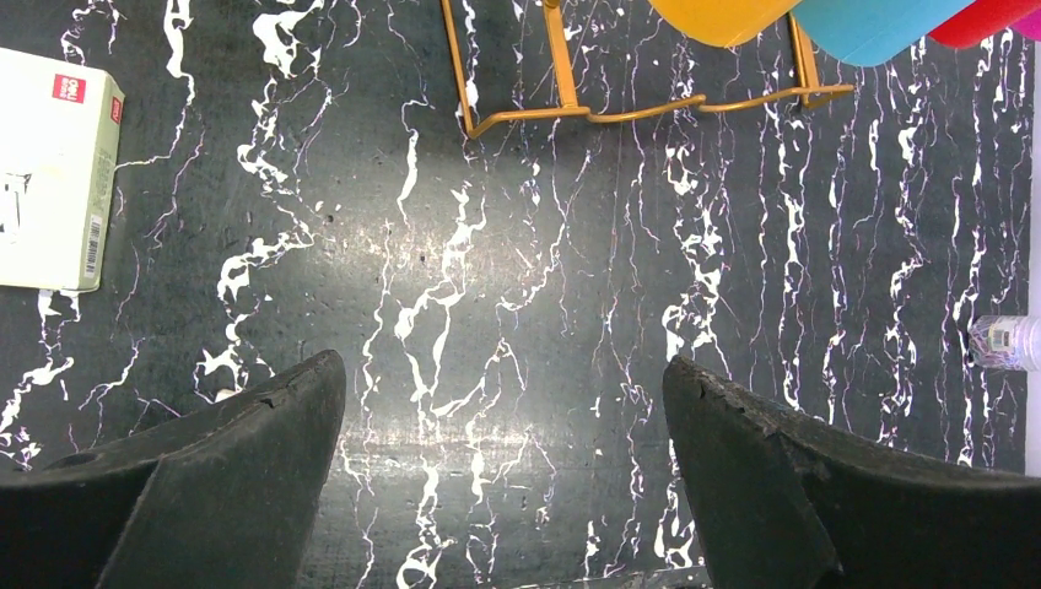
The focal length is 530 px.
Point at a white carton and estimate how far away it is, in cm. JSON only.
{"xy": [59, 97], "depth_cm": 25.5}
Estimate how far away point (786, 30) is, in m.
0.489
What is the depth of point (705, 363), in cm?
44.6
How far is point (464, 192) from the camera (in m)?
0.369
